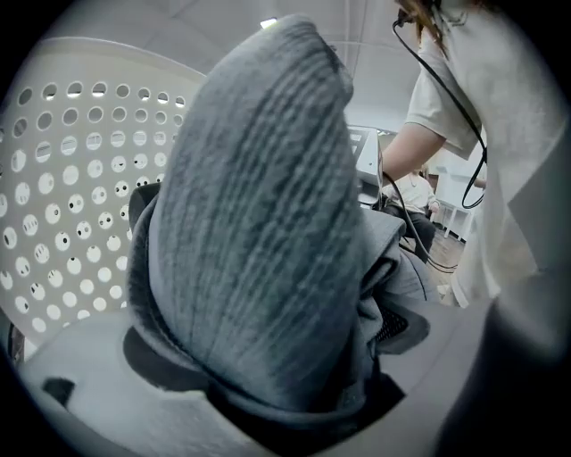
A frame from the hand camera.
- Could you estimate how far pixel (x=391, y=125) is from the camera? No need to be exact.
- 225 centimeters
